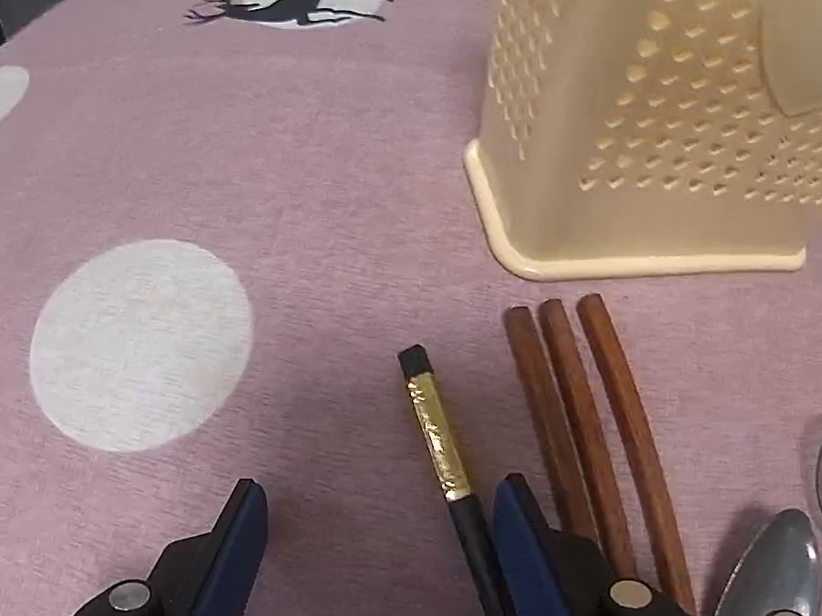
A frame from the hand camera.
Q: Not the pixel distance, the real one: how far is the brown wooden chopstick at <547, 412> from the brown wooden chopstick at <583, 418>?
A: 0.010 metres
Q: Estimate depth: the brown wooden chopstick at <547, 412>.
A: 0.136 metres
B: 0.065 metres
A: A
